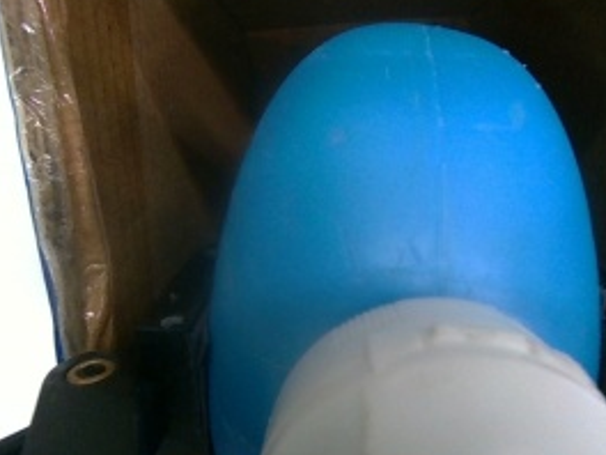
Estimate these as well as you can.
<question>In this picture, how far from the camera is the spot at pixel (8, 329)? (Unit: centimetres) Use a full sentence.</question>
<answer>The spot at pixel (8, 329) sits 25.6 centimetres from the camera.</answer>
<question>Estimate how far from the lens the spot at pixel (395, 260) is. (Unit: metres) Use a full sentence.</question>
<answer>The spot at pixel (395, 260) is at a depth of 0.060 metres.</answer>
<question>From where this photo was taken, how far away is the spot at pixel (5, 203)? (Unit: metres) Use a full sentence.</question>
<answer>In this image, the depth of the spot at pixel (5, 203) is roughly 0.244 metres.</answer>
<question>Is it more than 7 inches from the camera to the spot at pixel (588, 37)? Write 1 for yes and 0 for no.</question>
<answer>0</answer>
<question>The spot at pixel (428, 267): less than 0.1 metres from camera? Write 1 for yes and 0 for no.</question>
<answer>1</answer>
